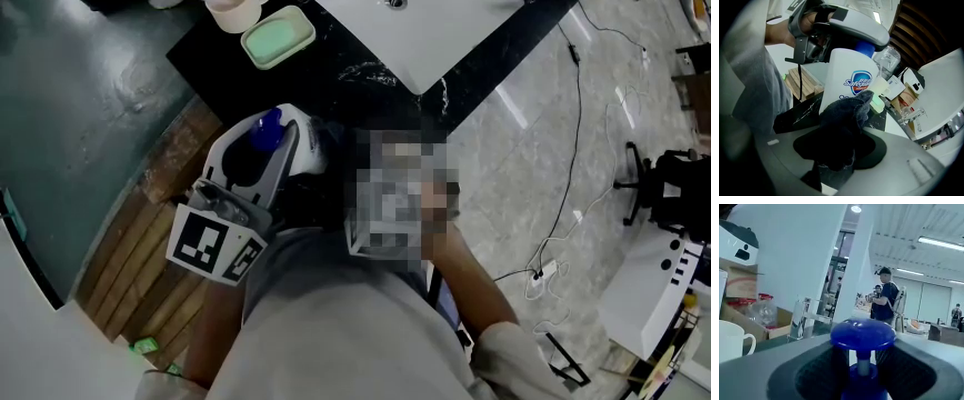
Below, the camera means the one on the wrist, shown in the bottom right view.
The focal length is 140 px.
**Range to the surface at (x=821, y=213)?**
1.28 metres

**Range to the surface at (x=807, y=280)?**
1.31 metres

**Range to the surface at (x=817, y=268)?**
1.30 metres

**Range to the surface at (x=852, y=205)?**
2.93 metres

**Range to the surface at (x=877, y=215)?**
2.65 metres

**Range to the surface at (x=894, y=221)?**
2.67 metres

